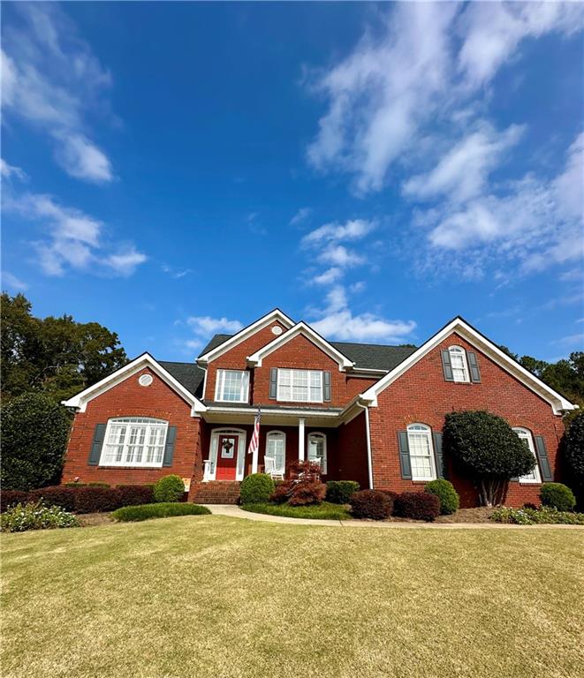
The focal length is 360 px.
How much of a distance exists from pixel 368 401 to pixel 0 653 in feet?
40.3

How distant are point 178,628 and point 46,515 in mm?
8632

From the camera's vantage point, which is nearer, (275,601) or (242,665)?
(242,665)

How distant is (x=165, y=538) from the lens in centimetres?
816

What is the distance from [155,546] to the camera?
7.54 m

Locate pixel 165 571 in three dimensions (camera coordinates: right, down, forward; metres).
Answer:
(-2.14, 3.94, 6.11)

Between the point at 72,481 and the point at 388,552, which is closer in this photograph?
the point at 388,552

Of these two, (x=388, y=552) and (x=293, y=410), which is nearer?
(x=388, y=552)

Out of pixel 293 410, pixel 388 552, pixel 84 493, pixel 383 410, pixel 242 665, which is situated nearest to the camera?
pixel 242 665

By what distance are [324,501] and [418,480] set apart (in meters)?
3.68

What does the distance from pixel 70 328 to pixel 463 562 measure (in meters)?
40.5

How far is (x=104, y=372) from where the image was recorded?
3956 centimetres

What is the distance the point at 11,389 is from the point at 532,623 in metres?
40.4

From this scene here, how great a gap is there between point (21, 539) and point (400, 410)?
41.5ft

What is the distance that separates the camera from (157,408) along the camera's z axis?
16484 mm

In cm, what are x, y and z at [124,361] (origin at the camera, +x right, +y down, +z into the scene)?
(-1891, 254, 4059)

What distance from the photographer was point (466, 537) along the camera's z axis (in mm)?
8469

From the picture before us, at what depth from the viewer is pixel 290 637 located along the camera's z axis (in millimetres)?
4199

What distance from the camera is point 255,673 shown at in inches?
143

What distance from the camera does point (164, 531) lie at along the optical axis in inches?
346

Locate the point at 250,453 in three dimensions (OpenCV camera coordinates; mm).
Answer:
(-2166, 5967, 18797)

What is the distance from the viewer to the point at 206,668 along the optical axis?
365 cm

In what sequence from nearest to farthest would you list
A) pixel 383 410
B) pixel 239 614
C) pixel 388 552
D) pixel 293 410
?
pixel 239 614, pixel 388 552, pixel 383 410, pixel 293 410
